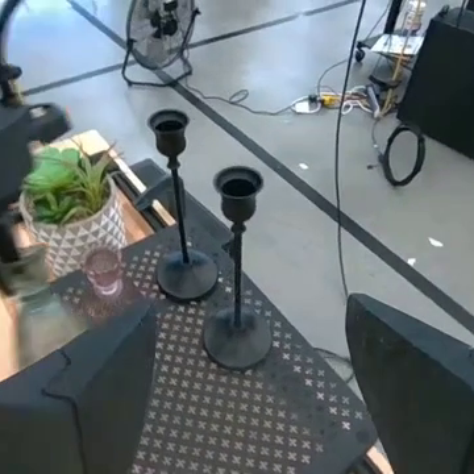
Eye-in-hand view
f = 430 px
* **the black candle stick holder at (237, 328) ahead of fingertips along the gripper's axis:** 10.5 inches
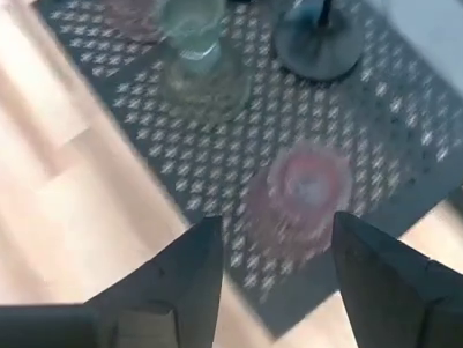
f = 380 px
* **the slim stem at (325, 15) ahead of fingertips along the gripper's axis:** 7.1 inches
